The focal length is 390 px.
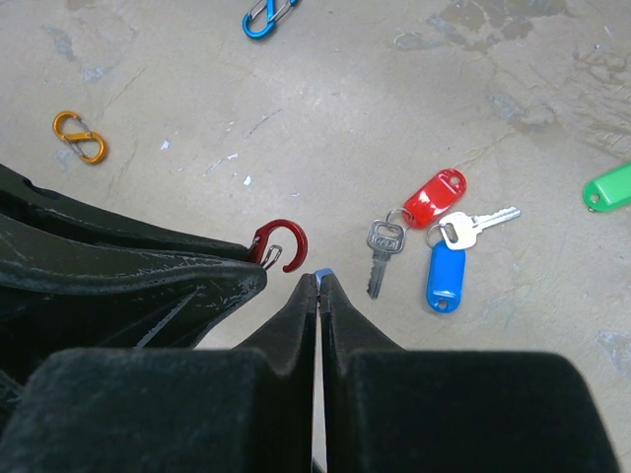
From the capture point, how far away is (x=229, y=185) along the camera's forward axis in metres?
0.282

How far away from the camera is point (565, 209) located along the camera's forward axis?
250 millimetres

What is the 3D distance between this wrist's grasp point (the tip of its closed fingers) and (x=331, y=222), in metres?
0.124

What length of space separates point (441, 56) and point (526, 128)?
7.7cm

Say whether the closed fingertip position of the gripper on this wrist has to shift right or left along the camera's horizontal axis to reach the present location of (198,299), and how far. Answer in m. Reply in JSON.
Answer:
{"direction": "left", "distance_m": 0.041}

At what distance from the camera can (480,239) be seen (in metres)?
0.256

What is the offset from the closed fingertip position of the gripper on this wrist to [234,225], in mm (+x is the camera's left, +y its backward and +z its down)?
(62, -130, -28)

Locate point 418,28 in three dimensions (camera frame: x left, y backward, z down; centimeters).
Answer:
(-6.8, -27.1, -15.1)

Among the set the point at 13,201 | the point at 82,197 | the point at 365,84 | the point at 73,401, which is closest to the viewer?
the point at 73,401

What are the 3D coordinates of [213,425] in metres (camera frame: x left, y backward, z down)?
(0.009, -0.031, 0.015)

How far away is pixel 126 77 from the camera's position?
0.298 m

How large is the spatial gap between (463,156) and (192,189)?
0.194 m

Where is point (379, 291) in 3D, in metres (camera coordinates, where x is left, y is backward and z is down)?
(-0.038, -0.262, 0.033)

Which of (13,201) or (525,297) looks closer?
(13,201)

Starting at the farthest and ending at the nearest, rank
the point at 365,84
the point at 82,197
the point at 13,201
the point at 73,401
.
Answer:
the point at 82,197
the point at 365,84
the point at 13,201
the point at 73,401

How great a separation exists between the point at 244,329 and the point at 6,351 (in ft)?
0.640

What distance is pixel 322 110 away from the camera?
0.276m

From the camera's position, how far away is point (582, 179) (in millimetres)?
250

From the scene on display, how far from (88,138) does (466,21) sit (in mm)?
292

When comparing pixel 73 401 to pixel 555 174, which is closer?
pixel 73 401

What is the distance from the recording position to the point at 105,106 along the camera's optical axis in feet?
0.981

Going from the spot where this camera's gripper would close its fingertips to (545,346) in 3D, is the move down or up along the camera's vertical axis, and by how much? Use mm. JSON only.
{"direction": "down", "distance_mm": 52}

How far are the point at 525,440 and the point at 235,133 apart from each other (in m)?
0.282

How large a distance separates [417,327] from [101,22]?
33.7 centimetres

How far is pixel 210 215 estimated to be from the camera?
28.2 cm

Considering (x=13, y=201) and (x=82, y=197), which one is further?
(x=82, y=197)

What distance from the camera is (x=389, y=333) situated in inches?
10.24
